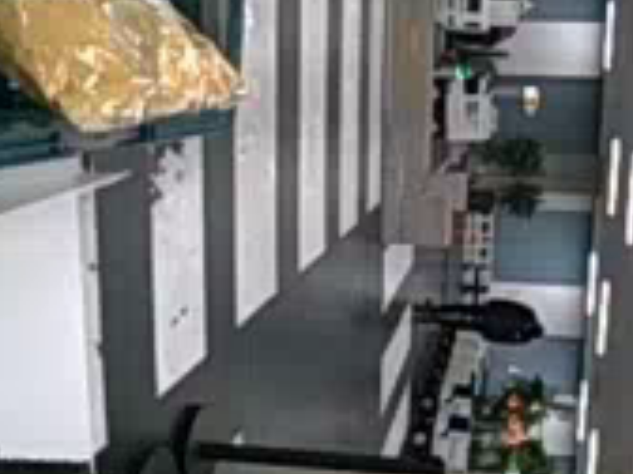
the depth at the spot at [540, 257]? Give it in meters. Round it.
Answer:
About 12.6 metres
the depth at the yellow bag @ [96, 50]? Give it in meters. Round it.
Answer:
About 0.3 metres
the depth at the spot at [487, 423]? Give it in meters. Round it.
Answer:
About 10.3 metres
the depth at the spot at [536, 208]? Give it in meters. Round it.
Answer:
About 12.6 metres
